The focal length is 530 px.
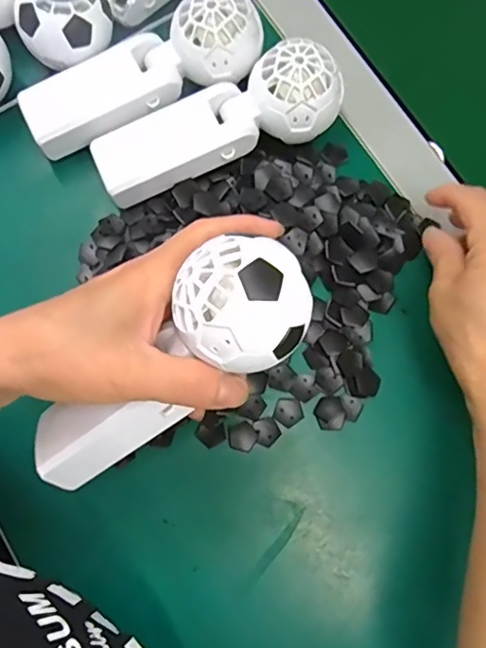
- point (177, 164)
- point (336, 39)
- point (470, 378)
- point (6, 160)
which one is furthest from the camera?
point (336, 39)

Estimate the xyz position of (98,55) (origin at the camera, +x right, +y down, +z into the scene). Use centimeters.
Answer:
(-9.9, -18.4, 36.5)

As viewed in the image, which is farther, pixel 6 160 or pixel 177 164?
pixel 6 160

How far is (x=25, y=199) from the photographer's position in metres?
0.40

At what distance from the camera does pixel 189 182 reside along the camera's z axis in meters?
0.37

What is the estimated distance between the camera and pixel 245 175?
36.7 centimetres

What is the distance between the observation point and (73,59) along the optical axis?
362mm

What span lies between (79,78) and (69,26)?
0.100 feet

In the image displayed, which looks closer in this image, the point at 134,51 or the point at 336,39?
the point at 134,51

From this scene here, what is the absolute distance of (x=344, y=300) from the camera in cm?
36.0

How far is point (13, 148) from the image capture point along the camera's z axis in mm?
385

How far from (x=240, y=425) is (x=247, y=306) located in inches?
5.83

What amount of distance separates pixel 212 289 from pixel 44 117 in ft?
0.72

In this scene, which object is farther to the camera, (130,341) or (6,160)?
(6,160)

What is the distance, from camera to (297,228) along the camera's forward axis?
0.36 m

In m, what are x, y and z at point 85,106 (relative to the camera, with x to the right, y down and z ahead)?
(-0.107, -0.147, 0.359)

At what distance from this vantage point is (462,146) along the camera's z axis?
60.5 centimetres

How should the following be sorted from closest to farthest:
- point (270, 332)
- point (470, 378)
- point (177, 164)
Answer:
point (270, 332)
point (470, 378)
point (177, 164)

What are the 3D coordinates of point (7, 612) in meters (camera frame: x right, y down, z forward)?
(-0.092, 0.112, 0.203)

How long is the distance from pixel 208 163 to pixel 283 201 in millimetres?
58

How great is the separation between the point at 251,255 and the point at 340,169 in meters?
0.19

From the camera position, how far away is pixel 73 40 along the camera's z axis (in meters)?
0.35

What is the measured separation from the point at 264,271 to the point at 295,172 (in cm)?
17.5
